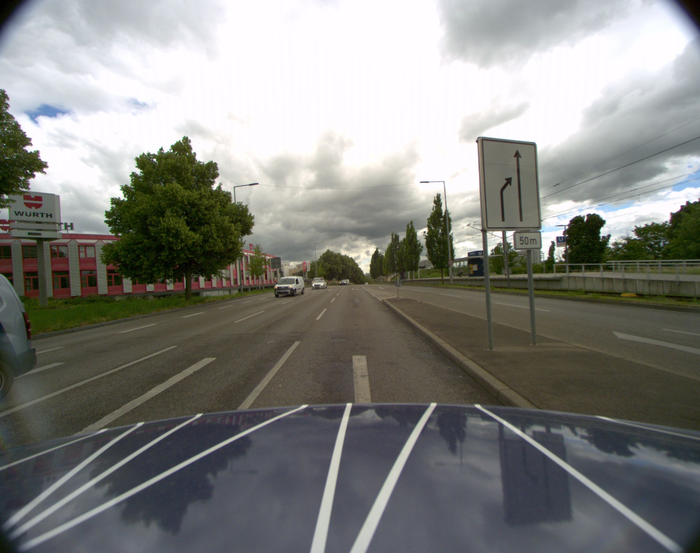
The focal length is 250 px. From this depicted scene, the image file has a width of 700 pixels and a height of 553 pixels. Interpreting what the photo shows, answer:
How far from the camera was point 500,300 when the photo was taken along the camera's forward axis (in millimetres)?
13105

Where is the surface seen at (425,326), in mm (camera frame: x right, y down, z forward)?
(2128, 1398, 6954)

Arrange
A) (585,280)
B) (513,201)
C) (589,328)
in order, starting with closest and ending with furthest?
(513,201)
(589,328)
(585,280)

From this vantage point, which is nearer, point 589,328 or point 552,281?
point 589,328

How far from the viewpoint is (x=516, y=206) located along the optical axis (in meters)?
4.35

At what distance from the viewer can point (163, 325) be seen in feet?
32.4

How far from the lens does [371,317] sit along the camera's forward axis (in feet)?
31.2

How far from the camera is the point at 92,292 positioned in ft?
94.2

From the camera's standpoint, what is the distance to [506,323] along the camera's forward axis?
7722 millimetres

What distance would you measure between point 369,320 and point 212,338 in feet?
16.3

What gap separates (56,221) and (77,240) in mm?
13855

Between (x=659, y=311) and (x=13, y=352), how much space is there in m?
15.9

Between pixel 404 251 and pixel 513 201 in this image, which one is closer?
pixel 513 201

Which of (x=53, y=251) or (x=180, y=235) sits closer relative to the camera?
(x=180, y=235)

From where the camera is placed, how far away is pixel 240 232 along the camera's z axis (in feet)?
70.2

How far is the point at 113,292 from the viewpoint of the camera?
29.8m

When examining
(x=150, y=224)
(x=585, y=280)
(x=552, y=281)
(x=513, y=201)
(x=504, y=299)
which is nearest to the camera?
(x=513, y=201)

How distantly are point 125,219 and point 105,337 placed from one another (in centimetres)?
1261

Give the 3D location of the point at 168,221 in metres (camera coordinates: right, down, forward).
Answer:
(-10.72, -3.23, 14.80)

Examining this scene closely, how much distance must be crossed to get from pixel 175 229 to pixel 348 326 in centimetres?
1292

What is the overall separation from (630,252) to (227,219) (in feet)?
139

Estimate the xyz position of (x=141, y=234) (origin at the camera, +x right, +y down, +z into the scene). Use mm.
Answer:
(-13713, -2739, 16464)

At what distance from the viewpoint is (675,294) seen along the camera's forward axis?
514 inches
